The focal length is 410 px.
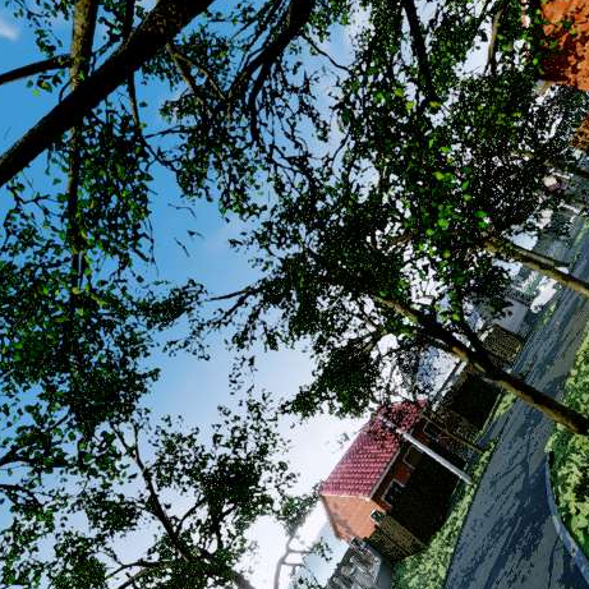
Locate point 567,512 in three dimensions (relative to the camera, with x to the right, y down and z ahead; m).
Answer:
(7.21, 5.80, 11.48)

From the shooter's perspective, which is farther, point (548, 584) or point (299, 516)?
point (299, 516)

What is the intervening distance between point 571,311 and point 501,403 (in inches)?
296

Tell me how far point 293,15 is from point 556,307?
34936 mm

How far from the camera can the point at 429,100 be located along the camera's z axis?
5330mm

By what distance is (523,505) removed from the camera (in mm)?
14597

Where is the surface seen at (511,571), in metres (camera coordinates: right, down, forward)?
(6.18, 7.97, 12.33)

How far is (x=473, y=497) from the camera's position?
21266 millimetres

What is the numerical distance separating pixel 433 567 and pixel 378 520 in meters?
12.0

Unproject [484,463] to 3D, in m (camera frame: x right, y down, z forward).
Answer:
(10.33, 9.24, 23.36)

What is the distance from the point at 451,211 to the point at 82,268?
7108 mm

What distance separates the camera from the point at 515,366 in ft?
108

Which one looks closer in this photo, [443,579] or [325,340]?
[443,579]

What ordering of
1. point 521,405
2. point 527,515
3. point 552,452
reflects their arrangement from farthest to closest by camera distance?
1. point 521,405
2. point 552,452
3. point 527,515

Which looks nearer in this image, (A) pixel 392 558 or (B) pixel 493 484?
(B) pixel 493 484

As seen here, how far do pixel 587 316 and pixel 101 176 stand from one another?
24.5m

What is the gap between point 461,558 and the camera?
677 inches

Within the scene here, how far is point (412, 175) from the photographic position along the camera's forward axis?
5.72m

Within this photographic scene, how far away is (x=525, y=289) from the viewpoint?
213 feet

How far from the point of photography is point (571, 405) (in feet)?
51.7

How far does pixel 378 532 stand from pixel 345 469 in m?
8.55

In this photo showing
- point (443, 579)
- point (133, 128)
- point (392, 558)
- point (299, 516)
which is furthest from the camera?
point (392, 558)

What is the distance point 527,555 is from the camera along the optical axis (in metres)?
12.1
